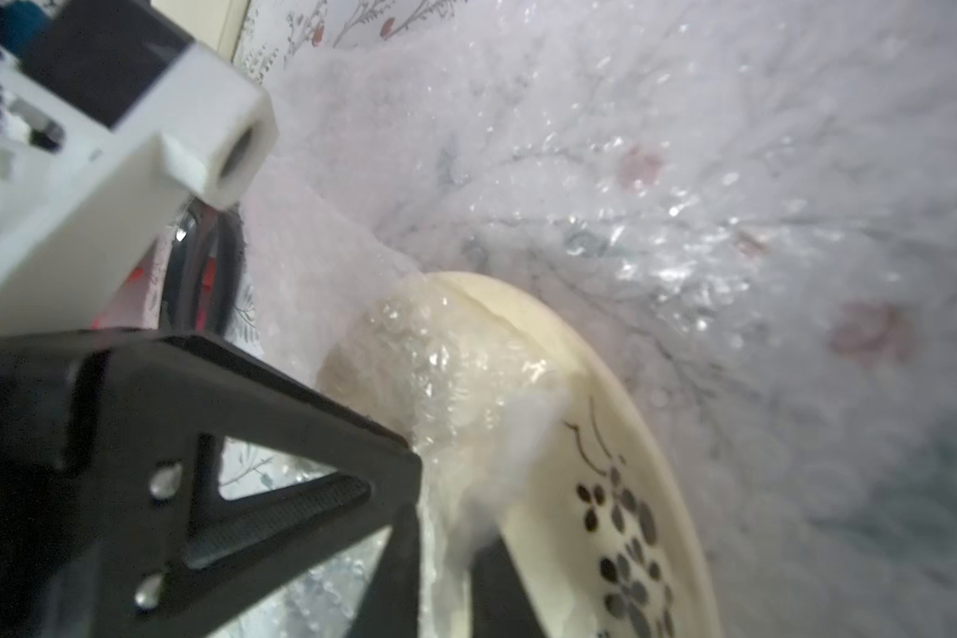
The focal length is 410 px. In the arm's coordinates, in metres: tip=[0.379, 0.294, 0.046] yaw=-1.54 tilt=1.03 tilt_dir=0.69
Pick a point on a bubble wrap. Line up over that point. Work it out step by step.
Bubble wrap: pixel (714, 140)
Where the gripper would land: (512, 515)
Error right in the picture ~ 0.061 m
Error up in the picture ~ 0.082 m
Picture right, in the arm's axes = (cos(yaw), sin(yaw)) = (cos(-1.54), sin(-1.54)) = (0.031, -1.000)
Picture up, in the arm's axes = (-sin(yaw), cos(yaw)) = (1.000, 0.031)
Move = error right * picture right + error up * picture up = 0.061 * (0.031, -1.000) + 0.082 * (1.000, 0.031) = (0.084, -0.058) m
Goal = tip + move = (0.379, 0.294) + (0.084, -0.058) = (0.463, 0.236) m
Length of the move = sqrt(0.084**2 + (-0.058)**2) = 0.102 m
Lined up before moving (within 0.02 m)? 0.102 >= 0.02, so no
